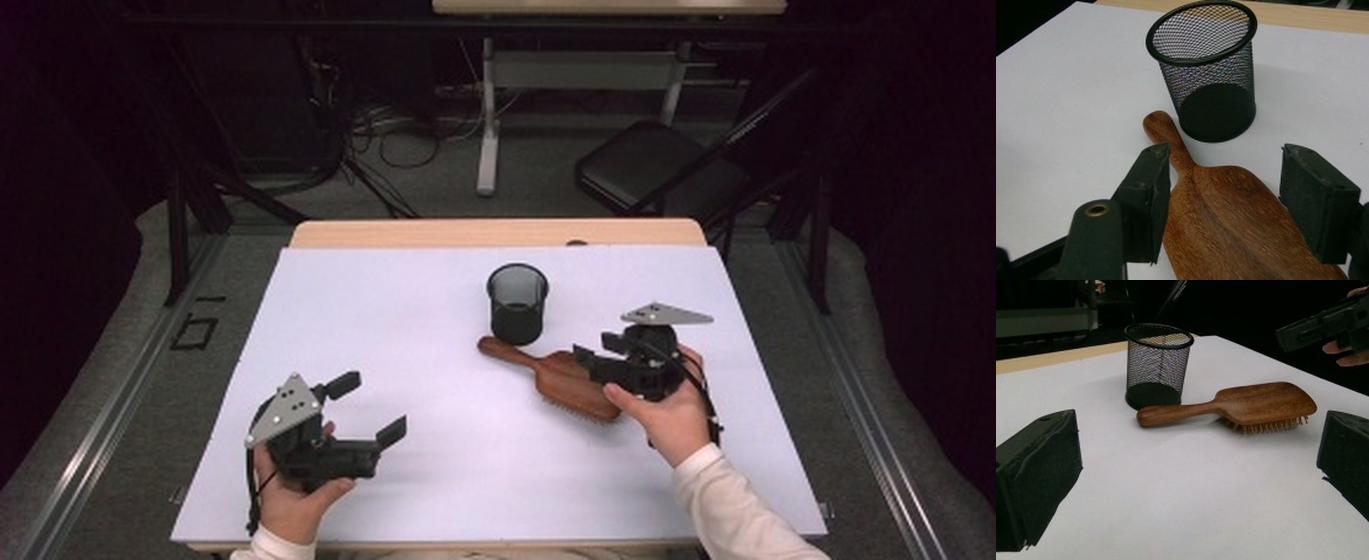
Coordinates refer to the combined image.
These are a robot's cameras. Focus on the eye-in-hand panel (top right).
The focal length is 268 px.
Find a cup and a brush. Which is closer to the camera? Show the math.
Cup: pixel (1207, 68), depth ≈ 19.5 cm
Brush: pixel (1232, 226), depth ≈ 16.3 cm
Depths: 16.3 < 19.5
Closer to the camera: brush
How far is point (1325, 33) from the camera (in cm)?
33.8
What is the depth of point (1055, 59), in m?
0.42
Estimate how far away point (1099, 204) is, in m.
0.07
